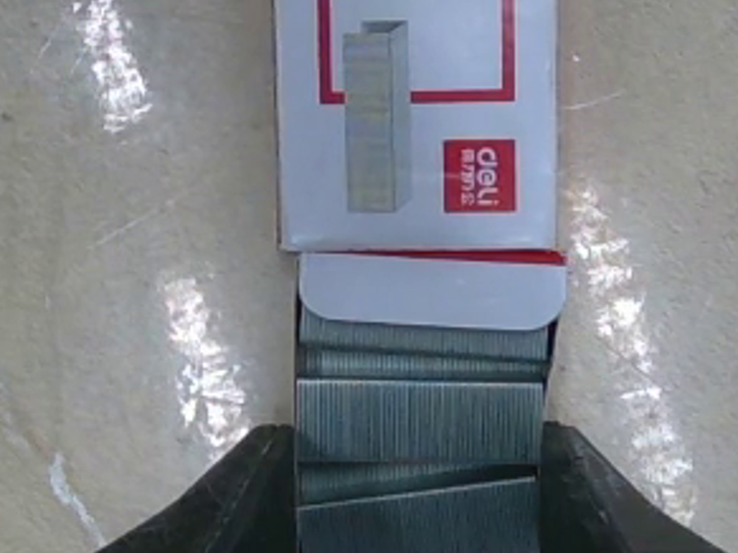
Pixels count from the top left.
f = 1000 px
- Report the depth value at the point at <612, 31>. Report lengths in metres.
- Around 0.146 metres.
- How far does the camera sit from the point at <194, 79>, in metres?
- I'd say 0.150 metres.
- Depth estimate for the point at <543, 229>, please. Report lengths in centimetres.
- 13.8 centimetres or so.
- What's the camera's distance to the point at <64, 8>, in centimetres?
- Roughly 15.1 centimetres from the viewpoint.
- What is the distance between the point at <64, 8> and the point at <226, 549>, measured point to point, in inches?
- Looks like 3.6 inches.
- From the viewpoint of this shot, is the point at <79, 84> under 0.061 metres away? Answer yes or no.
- No
